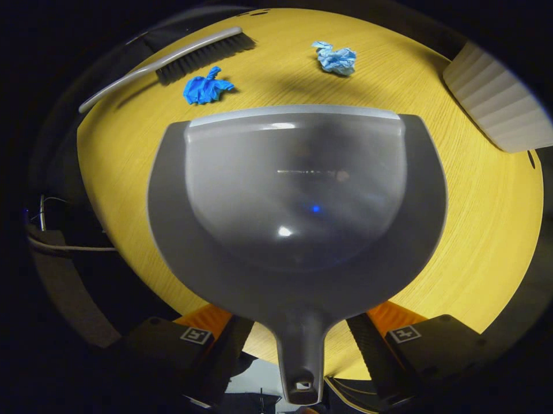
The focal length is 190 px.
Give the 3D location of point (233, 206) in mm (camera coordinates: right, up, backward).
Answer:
(-36, 0, -151)

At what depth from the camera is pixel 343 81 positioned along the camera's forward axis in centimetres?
14.4

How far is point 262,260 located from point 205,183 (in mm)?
90

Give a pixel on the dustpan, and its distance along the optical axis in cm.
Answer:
[295,200], 14.5 cm

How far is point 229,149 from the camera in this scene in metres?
0.153

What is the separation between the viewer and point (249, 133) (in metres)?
0.150

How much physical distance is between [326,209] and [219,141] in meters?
0.116

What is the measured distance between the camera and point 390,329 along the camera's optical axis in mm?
61

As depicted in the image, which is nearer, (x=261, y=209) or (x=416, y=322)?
(x=416, y=322)

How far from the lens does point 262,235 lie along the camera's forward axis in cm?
14.7

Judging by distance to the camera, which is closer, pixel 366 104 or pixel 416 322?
pixel 416 322

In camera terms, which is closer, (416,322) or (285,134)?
(416,322)

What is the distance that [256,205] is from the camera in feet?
0.487

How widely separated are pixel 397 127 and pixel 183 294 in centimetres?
28.4

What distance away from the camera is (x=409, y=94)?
0.131 meters

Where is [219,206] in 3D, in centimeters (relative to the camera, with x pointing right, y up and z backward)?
(-4.9, 0.0, -15.2)

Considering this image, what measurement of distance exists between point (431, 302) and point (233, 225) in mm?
222

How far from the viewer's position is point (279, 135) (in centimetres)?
14.7
